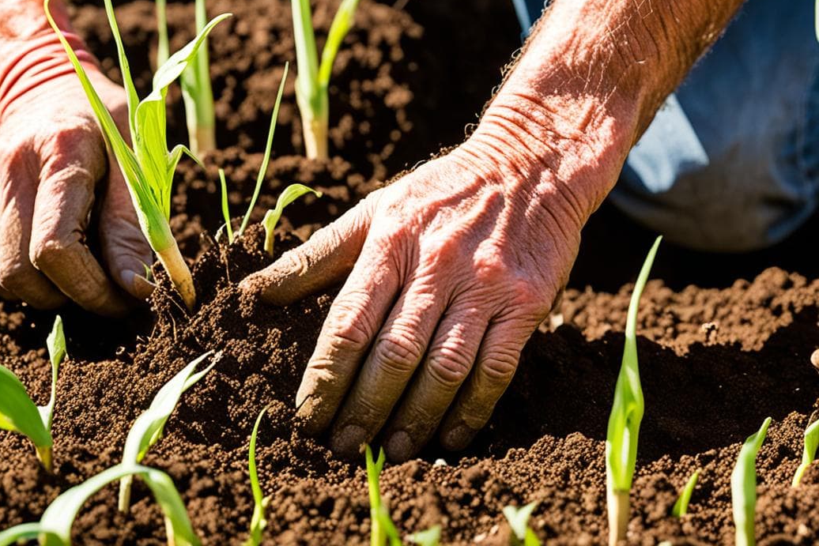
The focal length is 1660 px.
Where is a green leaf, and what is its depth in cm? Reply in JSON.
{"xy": [627, 397], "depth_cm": 68.1}
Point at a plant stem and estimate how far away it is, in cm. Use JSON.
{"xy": [308, 69], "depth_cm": 103.6}
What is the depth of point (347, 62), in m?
1.19
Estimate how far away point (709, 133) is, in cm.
110.3
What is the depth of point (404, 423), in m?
0.79
